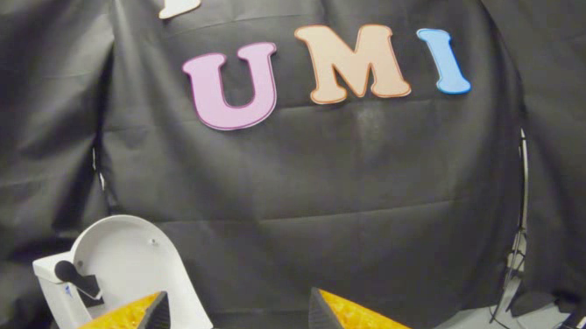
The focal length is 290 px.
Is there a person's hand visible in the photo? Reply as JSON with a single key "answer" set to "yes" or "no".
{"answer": "no"}
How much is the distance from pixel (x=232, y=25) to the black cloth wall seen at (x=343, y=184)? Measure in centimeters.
approximately 68.0 centimeters
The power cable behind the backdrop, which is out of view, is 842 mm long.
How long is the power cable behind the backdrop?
The power cable behind the backdrop is 842 mm long.
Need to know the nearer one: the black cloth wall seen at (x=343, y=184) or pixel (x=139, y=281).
pixel (x=139, y=281)
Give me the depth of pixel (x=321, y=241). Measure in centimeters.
approximately 81.1 centimeters
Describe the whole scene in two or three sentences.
A dark, wrinkled sheet of material hangs across the background, with colourful letters attached near the top, including a purple U, an orange M and a blue I. At the lower left is a white, rounded object with a black part on it. Two yellow and black gripper fingertips reach in from the bottom edge.
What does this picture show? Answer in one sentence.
It shows a robot gripper's view of a dark hanging backdrop decorated with colourful letters, with a white rounded object at the lower left.
